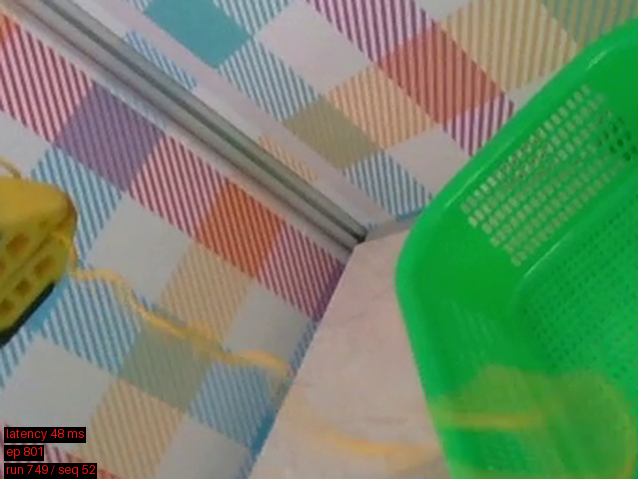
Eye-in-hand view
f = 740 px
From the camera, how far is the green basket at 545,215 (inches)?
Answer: around 22.4 inches
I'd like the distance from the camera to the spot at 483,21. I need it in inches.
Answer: around 23.0 inches
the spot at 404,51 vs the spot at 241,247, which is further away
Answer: the spot at 241,247
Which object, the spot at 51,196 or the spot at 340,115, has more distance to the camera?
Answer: the spot at 340,115
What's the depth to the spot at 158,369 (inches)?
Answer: around 31.6 inches
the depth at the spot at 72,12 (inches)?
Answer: around 31.5 inches
